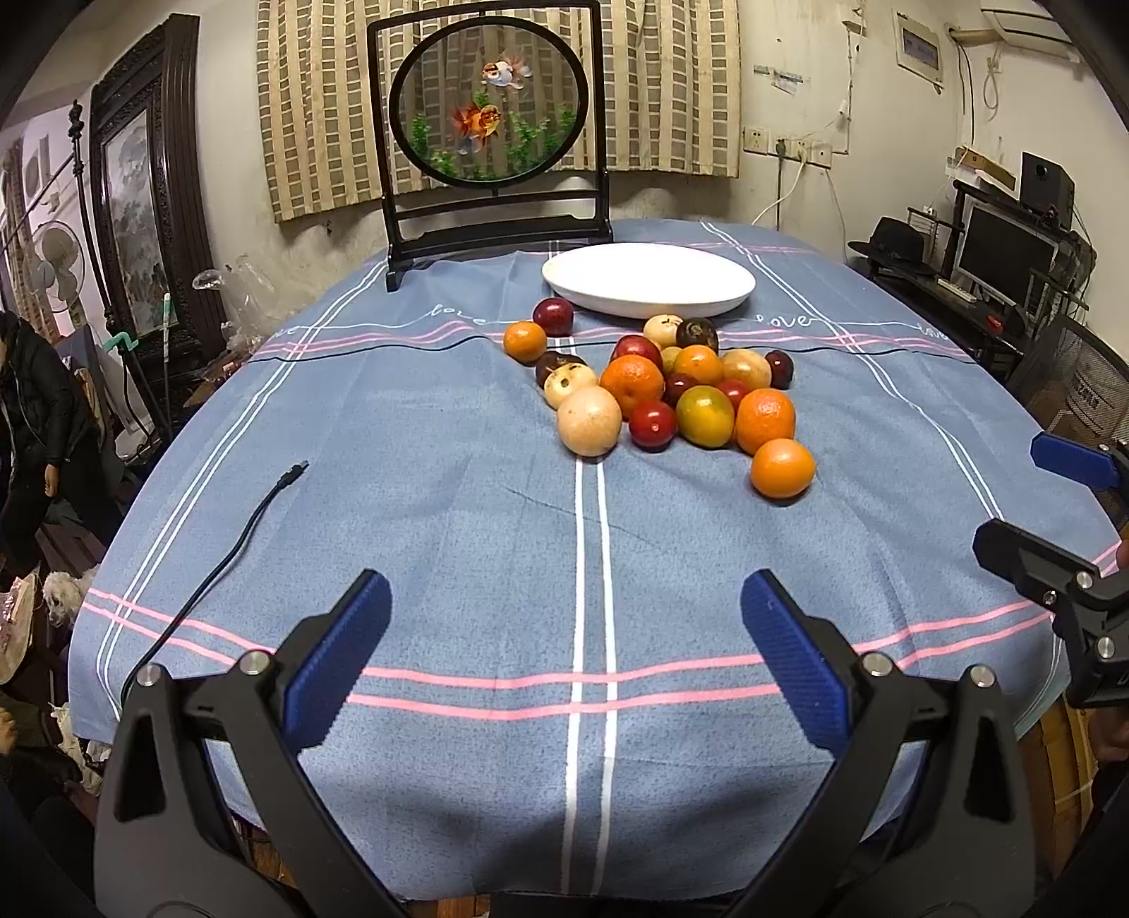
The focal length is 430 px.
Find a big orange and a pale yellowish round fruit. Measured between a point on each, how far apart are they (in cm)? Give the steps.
Big orange: at (766, 412), depth ≈ 24.7 cm
Pale yellowish round fruit: at (590, 419), depth ≈ 26.1 cm
Gap across the image ≈ 10.9 cm
Depth gap = 26.1 - 24.7 = 1.4 cm
Total distance = sqrt(gap across the image^2 + depth gap^2) = sqrt(10.9^2 + 1.4^2) = 11.0 cm
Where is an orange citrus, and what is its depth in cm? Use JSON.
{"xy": [782, 469], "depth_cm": 22.2}
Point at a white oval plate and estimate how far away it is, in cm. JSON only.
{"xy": [617, 278], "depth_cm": 53.6}
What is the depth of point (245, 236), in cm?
111.1
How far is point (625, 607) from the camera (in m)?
0.186
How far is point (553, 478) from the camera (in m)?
0.261
